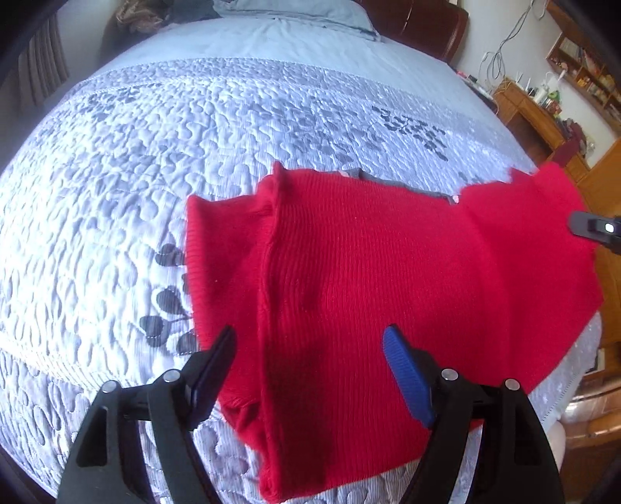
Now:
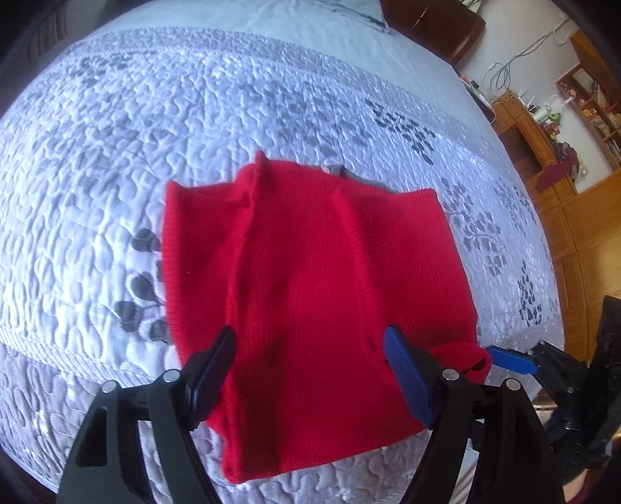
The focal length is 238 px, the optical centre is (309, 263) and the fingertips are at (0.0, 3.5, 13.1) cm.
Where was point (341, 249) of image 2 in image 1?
[371, 249]
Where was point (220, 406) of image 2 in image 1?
[256, 419]
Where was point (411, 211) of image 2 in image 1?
[434, 207]
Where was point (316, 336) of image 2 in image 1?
[355, 339]
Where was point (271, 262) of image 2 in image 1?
[300, 266]
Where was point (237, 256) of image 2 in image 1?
[265, 262]
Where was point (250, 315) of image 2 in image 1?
[284, 321]
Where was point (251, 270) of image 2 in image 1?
[281, 276]
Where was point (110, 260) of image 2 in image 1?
[133, 277]
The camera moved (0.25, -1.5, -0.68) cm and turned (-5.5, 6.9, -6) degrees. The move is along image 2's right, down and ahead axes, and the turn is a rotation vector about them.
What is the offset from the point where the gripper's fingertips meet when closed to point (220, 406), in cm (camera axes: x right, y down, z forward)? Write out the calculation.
In image 1: (256, 419)
Lens distortion: too large to triangulate
Depth by eye ≈ 12.1 cm
Right of the camera ≈ -5.6 cm
Down from the camera ≈ 8.9 cm
From the fingertips = (right, down, depth) - fingertips = (-5.6, 8.9, 12.1) - (0.0, 3.5, 13.1) = (-5.6, 5.4, -1.0) cm
If I closed now, would that point be between the fingertips? no
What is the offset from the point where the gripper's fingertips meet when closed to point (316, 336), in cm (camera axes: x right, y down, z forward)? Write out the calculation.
In image 1: (355, 339)
Lens distortion: too large to triangulate
Depth by eye ≈ 17.2 cm
Right of the camera = (x - centre x) × depth / focal length = (316 - 309) × 17.2 / 238 = 0.5 cm
Down from the camera = (y - centre y) × depth / focal length = (336 - 263) × 17.2 / 238 = 5.3 cm
From the fingertips = (right, down, depth) - fingertips = (0.5, 5.3, 17.2) - (0.0, 3.5, 13.1) = (0.5, 1.8, 4.1) cm
If I closed now, would that point be between the fingertips? no
